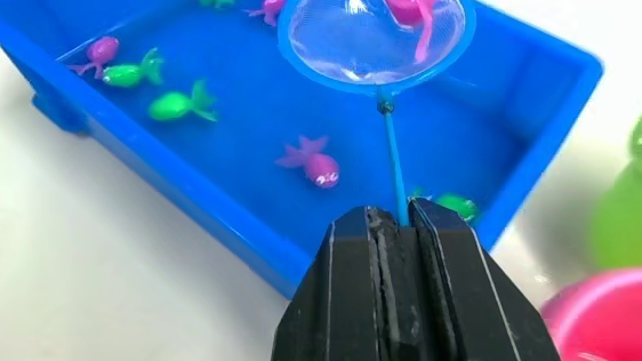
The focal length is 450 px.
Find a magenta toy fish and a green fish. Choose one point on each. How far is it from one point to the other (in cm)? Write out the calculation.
Magenta toy fish: pixel (319, 166), depth ≈ 23.9 cm
Green fish: pixel (171, 106), depth ≈ 25.7 cm
Gap in the image plane ≈ 9.3 cm
Depth gap = 25.7 − 23.9 = 1.8 cm
Distance = √(gap in the image plane² + depth gap²) = √(9.3² + 1.8²) = 9.5 cm
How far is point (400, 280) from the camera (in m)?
0.068
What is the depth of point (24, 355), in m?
0.202
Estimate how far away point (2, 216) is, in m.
0.241
